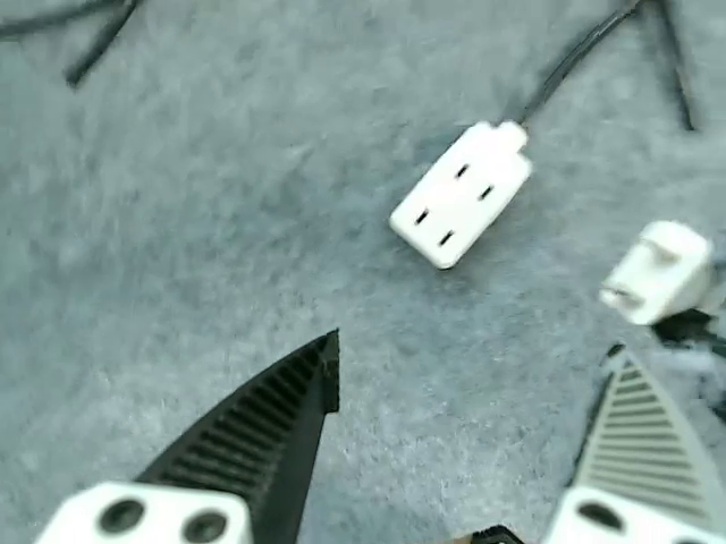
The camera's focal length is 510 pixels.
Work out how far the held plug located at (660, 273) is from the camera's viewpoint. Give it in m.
The held plug located at (660, 273) sits about 0.124 m away.
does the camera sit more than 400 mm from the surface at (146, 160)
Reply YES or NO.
NO
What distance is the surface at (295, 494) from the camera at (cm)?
Maybe 9.8 cm.
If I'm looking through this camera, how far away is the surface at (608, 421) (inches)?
About 3.6 in.
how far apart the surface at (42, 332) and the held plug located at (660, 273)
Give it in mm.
About 241 mm.
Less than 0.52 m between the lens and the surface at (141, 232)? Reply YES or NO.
YES
